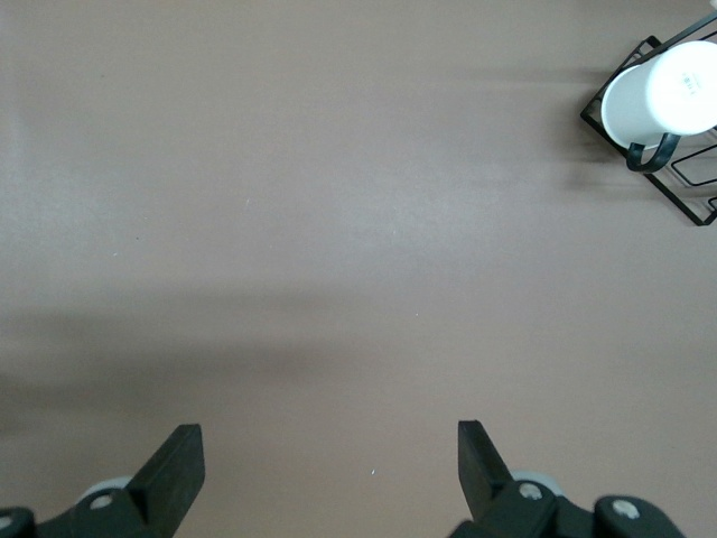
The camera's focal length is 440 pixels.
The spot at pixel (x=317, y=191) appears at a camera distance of 559 millimetres.
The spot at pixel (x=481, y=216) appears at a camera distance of 566 millimetres.
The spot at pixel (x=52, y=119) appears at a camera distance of 547 millimetres.
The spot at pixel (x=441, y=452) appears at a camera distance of 586 millimetres.
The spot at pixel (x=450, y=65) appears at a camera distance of 552 millimetres.
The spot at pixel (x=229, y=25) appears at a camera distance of 544 millimetres.
